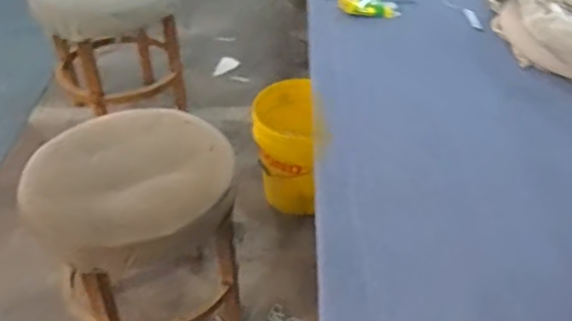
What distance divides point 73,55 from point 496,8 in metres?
1.545

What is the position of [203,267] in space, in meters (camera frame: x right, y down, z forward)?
(-0.233, 0.313, 1.906)

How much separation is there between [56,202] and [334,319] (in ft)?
2.416

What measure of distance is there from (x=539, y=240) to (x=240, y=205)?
127.6 centimetres

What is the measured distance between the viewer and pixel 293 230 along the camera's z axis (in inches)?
83.56

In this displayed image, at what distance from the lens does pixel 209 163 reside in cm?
144.0

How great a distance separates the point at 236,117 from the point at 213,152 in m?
1.033

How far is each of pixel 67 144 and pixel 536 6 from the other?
1.134 m

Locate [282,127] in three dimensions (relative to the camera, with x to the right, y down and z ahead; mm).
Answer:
(-5, -111, 2069)

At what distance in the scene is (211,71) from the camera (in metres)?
2.721

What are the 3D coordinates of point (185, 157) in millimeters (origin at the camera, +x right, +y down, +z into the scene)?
(-220, -9, 1448)

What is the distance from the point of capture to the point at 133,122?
4.810 feet

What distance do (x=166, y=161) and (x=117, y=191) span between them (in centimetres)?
11.6

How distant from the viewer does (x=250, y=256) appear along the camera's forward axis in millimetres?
1971

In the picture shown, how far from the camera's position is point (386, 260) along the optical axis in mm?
1012

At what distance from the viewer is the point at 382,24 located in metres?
1.620

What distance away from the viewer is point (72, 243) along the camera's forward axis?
54.65 inches

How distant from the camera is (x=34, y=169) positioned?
146.9cm
